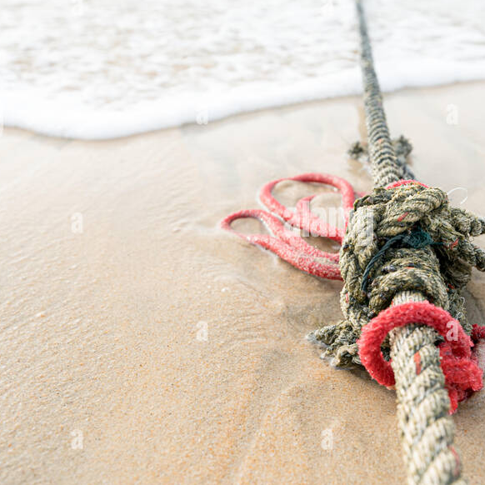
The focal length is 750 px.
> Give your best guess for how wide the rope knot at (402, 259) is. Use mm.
I'd put it at 190 millimetres.
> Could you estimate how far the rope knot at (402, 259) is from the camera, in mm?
The rope knot at (402, 259) sits about 705 millimetres away.
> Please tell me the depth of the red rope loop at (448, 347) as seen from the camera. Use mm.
That's 658 millimetres.
